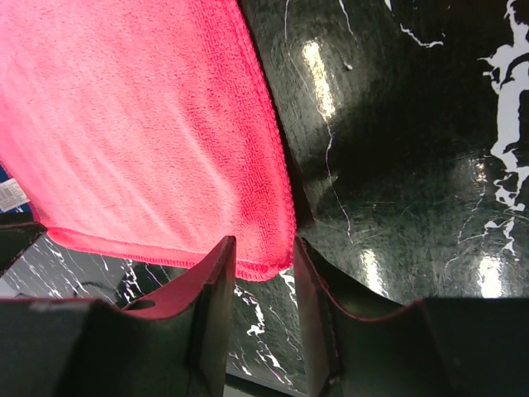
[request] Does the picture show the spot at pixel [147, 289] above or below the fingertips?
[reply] below
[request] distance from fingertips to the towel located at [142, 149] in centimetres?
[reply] 9.0
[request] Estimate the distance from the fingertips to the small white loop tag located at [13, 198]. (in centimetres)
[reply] 28.0
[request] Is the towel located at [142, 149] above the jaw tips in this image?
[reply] yes
